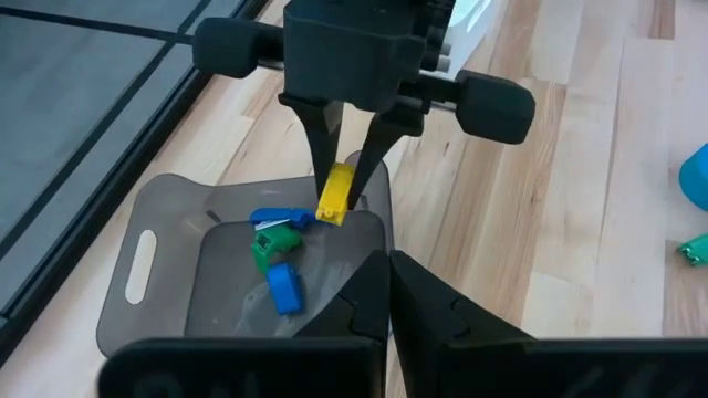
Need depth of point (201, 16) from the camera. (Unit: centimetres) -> Looks like 211.3 centimetres.
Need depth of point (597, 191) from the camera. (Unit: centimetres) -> Looks like 29.9 centimetres.
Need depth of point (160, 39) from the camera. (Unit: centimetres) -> Looks like 207.0 centimetres.
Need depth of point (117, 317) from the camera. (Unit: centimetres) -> Looks like 24.4 centimetres.
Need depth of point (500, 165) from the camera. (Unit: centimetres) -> Looks like 32.6 centimetres.
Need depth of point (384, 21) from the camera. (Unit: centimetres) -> Looks like 13.4 centimetres.
